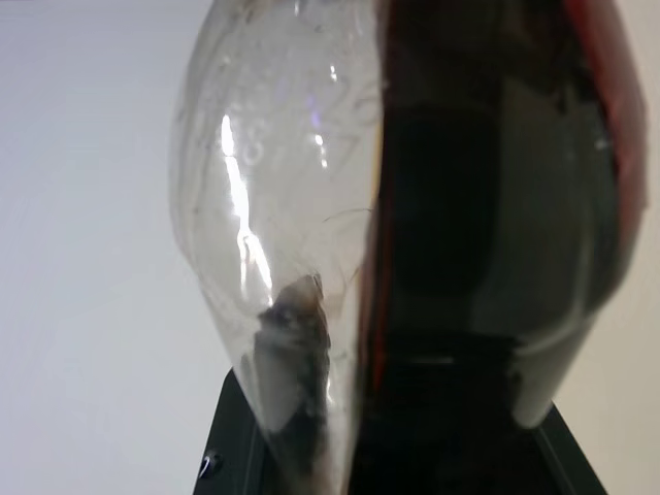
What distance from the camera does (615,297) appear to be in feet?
0.753

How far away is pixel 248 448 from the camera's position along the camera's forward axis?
0.066 meters

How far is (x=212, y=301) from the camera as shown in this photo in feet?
0.617

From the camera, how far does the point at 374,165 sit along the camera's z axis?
6.92 inches

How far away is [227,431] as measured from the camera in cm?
6.9

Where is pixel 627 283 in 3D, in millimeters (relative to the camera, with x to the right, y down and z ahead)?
(206, 24, 284)

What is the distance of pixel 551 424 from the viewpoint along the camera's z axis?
3.03 inches

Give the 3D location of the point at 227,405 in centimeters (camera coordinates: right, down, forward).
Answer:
(-1.8, 2.7, 7.1)

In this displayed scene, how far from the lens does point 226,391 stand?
0.241ft

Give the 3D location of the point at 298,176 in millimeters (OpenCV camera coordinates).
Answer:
(-15, -32, 181)

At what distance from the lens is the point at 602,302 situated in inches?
8.04

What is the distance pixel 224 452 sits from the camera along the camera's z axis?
0.220 feet
